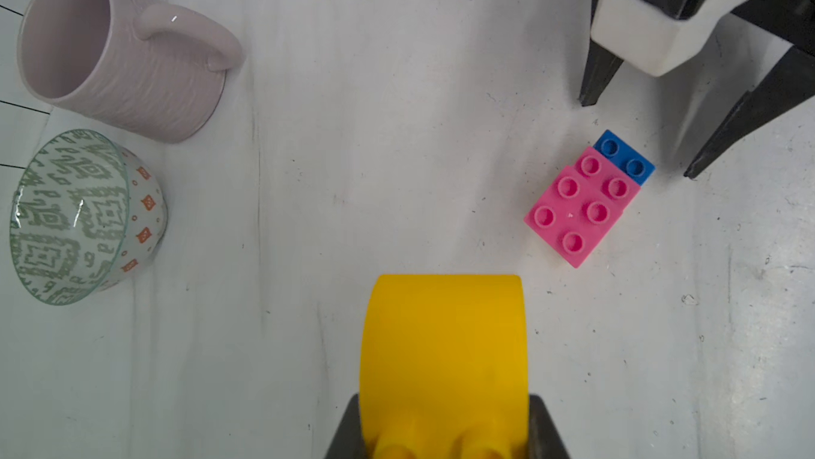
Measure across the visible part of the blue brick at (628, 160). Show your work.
True size ≈ 3.1 cm
Endpoints: (600, 137), (648, 176)
Apparent size = √((648 - 600)² + (176 - 137)²) = 62 px
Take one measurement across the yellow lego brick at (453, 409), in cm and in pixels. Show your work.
True size ≈ 3.0 cm
Endpoints: (360, 409), (527, 409)
Apparent size = 527 - 360 = 167 px
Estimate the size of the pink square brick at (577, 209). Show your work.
True size ≈ 4.8 cm
Endpoints: (549, 245), (614, 165)
Apparent size = √((614 - 549)² + (245 - 165)²) = 103 px
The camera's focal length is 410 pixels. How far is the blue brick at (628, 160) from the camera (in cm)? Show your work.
Distance from the camera = focal length · true size / apparent size = 410 · 3.1 / 62 = 20.5 cm
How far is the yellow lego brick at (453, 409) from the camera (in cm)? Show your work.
Distance from the camera = focal length · true size / apparent size = 410 · 3.0 / 167 = 7.4 cm
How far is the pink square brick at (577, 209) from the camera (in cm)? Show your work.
Distance from the camera = focal length · true size / apparent size = 410 · 4.8 / 103 = 19.1 cm
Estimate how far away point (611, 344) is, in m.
0.24
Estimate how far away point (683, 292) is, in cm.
23.1
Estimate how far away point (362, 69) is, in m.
0.30
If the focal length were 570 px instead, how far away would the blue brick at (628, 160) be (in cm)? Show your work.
Distance from the camera = focal length · true size / apparent size = 570 · 3.1 / 62 = 28.5 cm
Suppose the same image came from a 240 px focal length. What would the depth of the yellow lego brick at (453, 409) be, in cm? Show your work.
Distance from the camera = focal length · true size / apparent size = 240 · 3.0 / 167 = 4.3 cm
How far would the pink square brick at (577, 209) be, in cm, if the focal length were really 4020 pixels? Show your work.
Distance from the camera = focal length · true size / apparent size = 4020 · 4.8 / 103 = 187.3 cm
